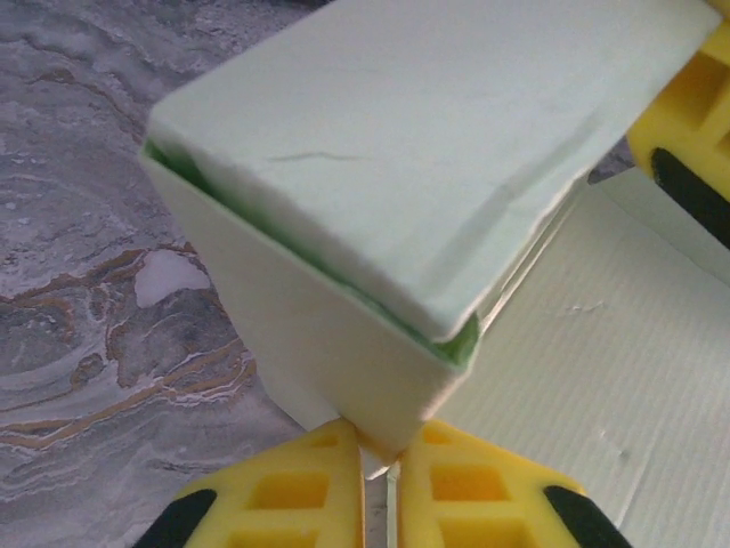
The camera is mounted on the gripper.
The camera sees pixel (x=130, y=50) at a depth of 17.2 centimeters.
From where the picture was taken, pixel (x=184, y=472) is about 11.9 centimeters away.
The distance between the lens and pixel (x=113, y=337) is 12.9 centimeters.
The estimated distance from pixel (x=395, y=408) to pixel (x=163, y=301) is 9.4 centimeters.
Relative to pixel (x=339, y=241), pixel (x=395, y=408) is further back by 2.1 centimeters.
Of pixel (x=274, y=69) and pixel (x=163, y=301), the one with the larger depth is pixel (x=163, y=301).
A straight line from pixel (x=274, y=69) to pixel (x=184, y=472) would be 10.6 centimeters long.
